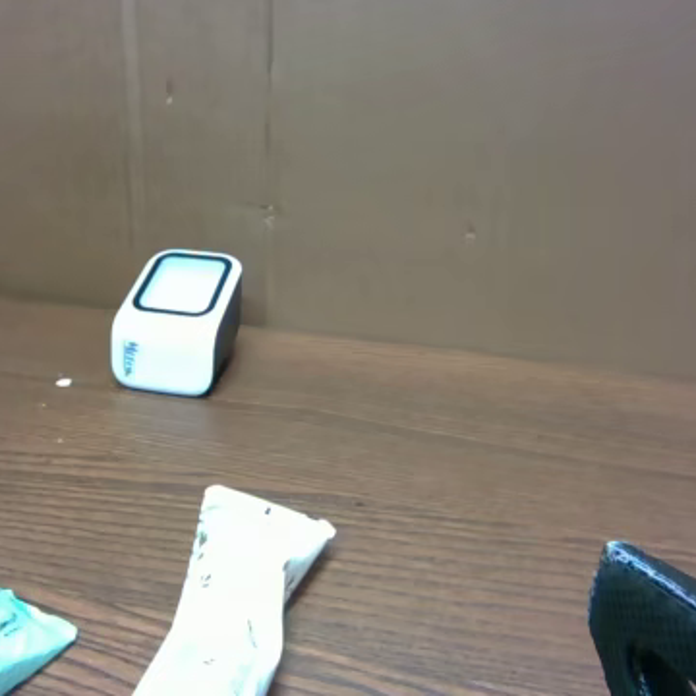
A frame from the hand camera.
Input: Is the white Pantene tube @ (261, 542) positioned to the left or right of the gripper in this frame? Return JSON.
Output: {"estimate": "left"}
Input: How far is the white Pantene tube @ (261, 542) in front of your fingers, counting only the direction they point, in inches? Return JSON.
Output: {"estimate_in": 7.4}
